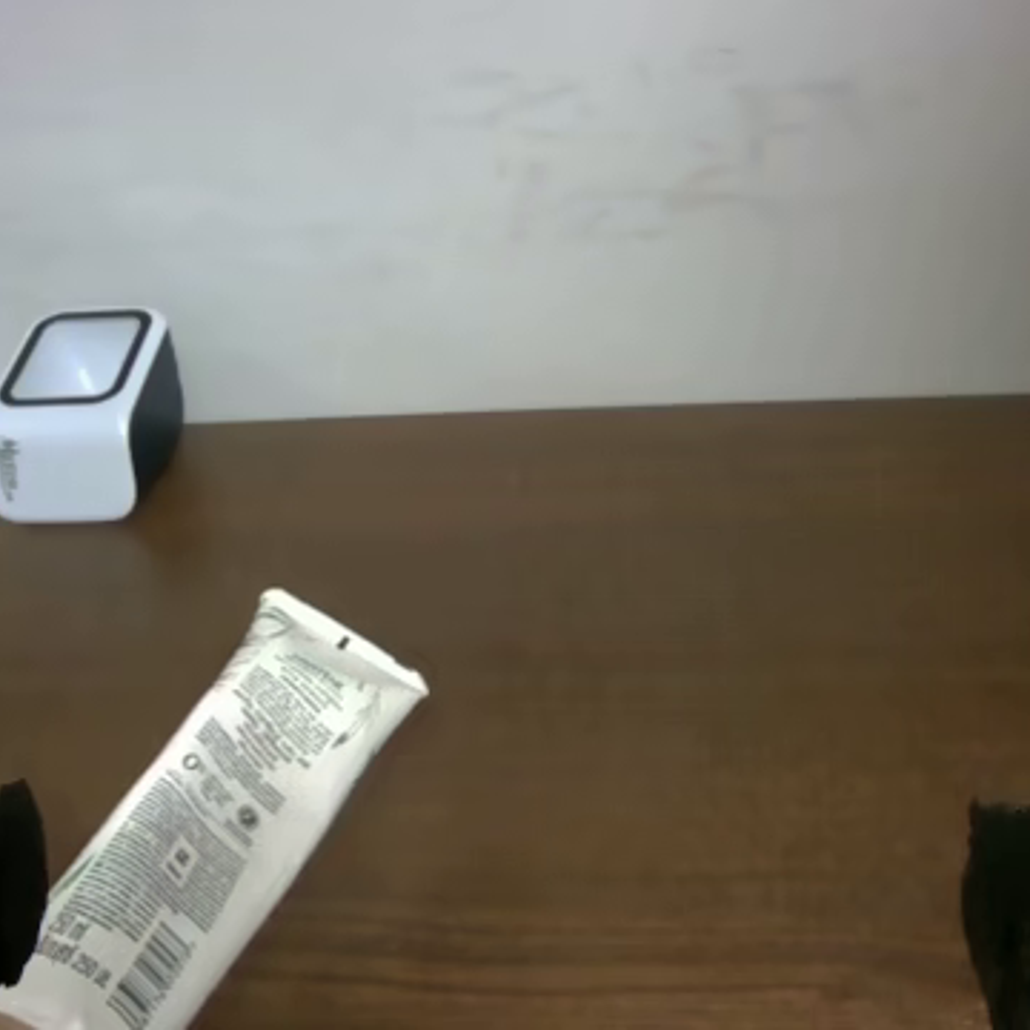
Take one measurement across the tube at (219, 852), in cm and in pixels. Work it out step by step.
Actual span ≈ 5.6 cm
Edge pixels: (133, 790), (281, 897)
Span in pixels = √((281 − 133)² + (897 − 790)²) = 183 px
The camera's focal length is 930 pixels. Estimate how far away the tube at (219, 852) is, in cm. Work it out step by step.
Depth = focal length × actual span / span in pixels = 930 × 5.6 / 183 = 28.5 cm
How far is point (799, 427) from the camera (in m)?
0.589
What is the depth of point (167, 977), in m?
0.241
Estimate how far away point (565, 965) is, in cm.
27.0
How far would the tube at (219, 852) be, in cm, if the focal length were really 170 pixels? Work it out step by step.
Depth = focal length × actual span / span in pixels = 170 × 5.6 / 183 = 5.2 cm
